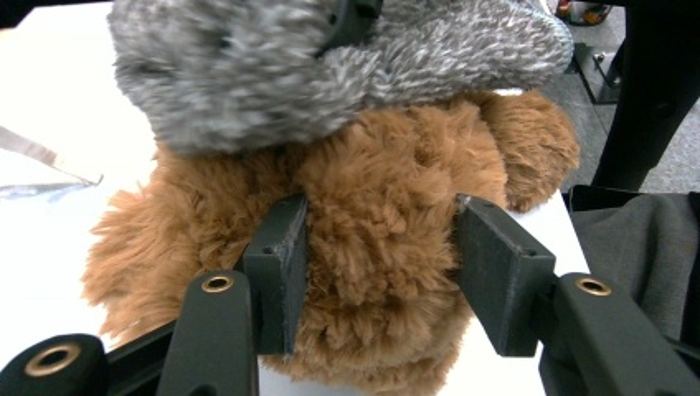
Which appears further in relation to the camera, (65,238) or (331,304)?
(65,238)

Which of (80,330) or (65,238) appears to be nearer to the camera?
(80,330)

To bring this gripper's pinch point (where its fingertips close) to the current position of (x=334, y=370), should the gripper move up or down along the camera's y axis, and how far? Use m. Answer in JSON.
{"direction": "down", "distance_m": 0.037}

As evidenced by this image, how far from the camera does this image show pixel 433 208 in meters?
0.089

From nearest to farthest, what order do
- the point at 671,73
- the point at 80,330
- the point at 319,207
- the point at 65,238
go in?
the point at 319,207 < the point at 80,330 < the point at 65,238 < the point at 671,73

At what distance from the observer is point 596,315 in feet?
0.183

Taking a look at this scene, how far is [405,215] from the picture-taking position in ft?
0.290

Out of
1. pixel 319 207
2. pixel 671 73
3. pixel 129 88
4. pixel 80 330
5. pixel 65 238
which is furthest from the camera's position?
pixel 671 73

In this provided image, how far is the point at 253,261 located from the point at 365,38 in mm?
74

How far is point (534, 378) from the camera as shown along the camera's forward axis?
0.522ft

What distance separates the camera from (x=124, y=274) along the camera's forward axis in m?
0.096

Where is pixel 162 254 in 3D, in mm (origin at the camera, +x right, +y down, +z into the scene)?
(-50, 15, 95)

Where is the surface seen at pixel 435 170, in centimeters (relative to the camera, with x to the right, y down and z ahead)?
(2.2, -0.7, 9.1)

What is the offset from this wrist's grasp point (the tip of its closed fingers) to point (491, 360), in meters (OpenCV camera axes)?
(0.055, 0.067, 0.051)

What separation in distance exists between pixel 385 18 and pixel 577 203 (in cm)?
39.2

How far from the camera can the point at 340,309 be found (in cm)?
9.0

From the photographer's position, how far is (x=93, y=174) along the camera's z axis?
0.244 m

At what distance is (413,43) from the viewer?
0.108 metres

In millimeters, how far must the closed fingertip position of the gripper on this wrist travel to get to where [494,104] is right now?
89

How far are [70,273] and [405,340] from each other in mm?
218

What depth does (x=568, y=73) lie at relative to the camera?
1.210 m

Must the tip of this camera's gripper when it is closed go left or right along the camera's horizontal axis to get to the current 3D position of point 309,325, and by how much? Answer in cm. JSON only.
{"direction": "left", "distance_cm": 2.0}

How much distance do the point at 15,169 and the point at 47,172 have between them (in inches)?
1.67

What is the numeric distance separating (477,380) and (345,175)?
0.128 metres

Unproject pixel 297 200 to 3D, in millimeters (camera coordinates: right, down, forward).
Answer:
(-13, 1, 89)

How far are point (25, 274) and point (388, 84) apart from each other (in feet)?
0.806
